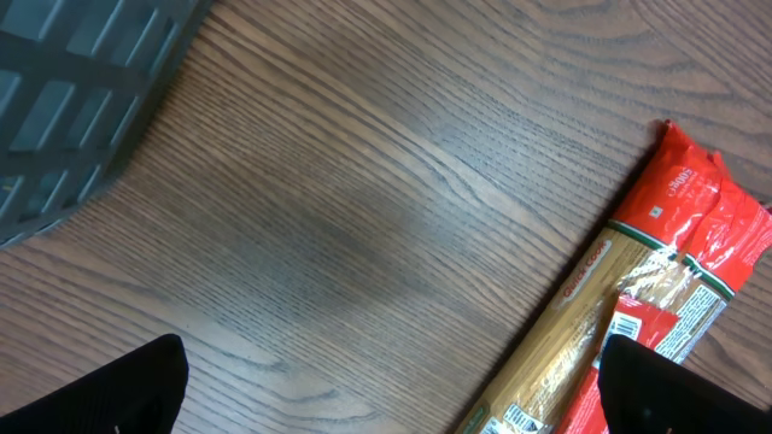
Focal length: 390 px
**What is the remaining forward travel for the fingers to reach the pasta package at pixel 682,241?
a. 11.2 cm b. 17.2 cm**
a

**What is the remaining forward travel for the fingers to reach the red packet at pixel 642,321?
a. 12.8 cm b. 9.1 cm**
b

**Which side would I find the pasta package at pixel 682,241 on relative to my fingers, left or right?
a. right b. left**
a

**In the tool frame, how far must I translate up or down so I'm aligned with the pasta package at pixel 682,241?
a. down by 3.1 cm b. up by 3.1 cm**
a

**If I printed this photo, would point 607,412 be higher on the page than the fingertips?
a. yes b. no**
b

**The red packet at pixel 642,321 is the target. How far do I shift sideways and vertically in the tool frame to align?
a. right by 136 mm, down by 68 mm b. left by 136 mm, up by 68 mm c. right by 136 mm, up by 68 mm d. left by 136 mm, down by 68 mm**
a

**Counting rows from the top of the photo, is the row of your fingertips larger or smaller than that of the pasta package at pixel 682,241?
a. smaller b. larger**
b

